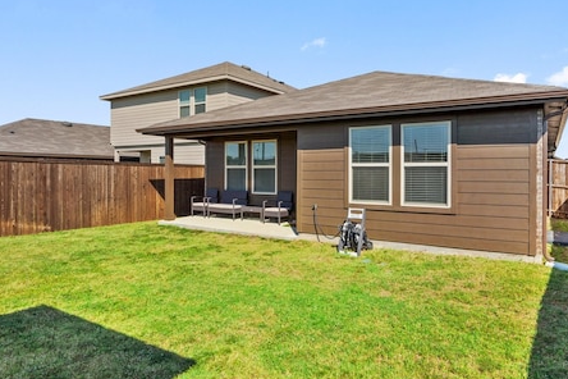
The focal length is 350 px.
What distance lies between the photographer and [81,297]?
434 centimetres

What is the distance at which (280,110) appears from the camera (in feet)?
26.5

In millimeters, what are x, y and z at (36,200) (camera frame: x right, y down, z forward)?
(-5948, 241, 9277)

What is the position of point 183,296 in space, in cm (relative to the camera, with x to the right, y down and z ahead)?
(-112, 122, 423)

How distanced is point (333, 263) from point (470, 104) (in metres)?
3.31

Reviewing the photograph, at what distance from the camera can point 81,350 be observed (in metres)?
3.02

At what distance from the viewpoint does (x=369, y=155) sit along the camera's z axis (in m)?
6.60

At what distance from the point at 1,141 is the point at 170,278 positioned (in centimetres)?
1851

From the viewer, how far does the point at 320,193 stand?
7363 millimetres

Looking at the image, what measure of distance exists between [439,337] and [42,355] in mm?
3172

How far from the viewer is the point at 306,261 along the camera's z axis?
574 centimetres

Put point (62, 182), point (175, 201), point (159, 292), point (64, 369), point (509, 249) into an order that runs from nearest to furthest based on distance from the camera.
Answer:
1. point (64, 369)
2. point (159, 292)
3. point (509, 249)
4. point (62, 182)
5. point (175, 201)

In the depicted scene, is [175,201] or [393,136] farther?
[175,201]

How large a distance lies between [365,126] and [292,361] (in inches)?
193

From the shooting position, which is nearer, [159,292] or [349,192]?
[159,292]

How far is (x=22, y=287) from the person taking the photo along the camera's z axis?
481 cm

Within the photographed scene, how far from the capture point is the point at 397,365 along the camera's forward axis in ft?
8.34

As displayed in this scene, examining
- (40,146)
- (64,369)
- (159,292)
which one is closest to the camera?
(64,369)

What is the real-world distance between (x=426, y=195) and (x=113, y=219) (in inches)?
342

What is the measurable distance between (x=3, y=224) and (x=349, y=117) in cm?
822

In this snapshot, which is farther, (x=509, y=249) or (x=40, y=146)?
(x=40, y=146)

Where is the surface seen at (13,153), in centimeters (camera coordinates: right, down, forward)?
(-1228, -172, 1754)

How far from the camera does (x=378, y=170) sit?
6508 mm
